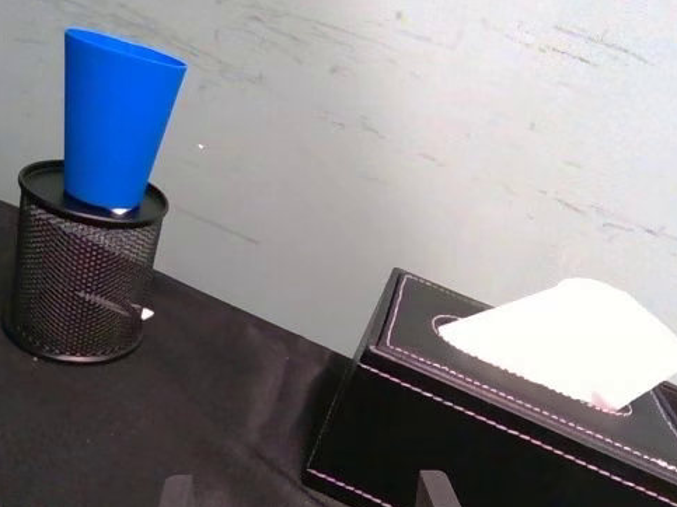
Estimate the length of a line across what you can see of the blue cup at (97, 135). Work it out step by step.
Actual size ≈ 9.3 cm
Edge pixels: (76, 200), (129, 43)
Size in pixels = √((129 − 76)² + (200 − 43)²) = 166 px
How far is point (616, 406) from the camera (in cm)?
28.9
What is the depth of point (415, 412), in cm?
26.7
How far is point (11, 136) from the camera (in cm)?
79.3
